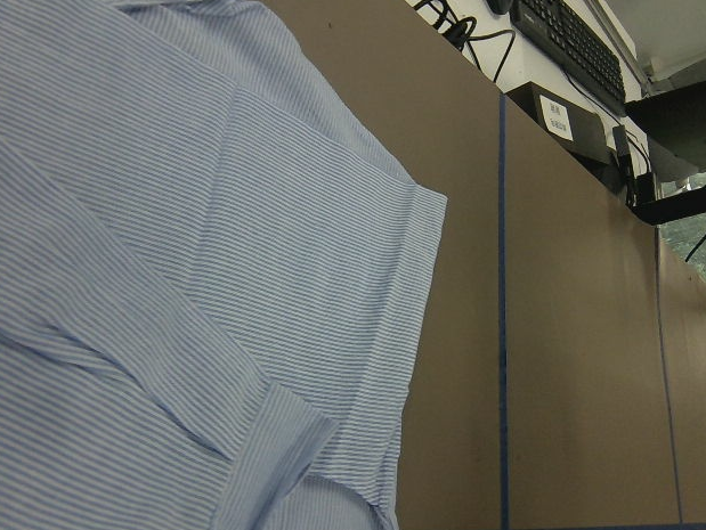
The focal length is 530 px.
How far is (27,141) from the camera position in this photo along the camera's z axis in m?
0.21

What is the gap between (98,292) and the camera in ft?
0.70

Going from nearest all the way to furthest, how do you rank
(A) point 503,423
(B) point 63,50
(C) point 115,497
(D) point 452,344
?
(C) point 115,497 < (B) point 63,50 < (D) point 452,344 < (A) point 503,423

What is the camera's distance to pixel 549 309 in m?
0.51

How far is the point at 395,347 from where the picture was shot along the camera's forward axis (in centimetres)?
33.2

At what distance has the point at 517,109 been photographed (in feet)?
1.80

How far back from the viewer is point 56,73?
0.741ft

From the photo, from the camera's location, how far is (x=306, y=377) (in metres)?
0.29

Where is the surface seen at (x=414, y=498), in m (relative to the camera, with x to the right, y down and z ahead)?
(0.038, 0.146, 0.331)

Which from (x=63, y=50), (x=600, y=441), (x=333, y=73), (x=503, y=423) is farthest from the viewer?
(x=600, y=441)

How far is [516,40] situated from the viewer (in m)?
0.83

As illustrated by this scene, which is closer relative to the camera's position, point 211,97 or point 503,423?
point 211,97

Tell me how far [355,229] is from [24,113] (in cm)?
18.6

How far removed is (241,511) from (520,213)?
1.236 feet

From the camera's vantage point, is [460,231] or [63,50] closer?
[63,50]

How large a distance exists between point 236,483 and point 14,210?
0.15 metres

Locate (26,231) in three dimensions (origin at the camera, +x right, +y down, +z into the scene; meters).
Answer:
(-0.125, -0.013, 0.203)

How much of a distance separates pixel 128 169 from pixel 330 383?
15.1 cm

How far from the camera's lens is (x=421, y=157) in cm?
41.0

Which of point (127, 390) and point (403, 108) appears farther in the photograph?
point (403, 108)

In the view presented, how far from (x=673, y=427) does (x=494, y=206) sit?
0.46 m

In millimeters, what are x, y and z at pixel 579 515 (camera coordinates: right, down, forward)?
(204, 225, 475)

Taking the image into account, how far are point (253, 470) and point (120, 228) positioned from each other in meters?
0.12
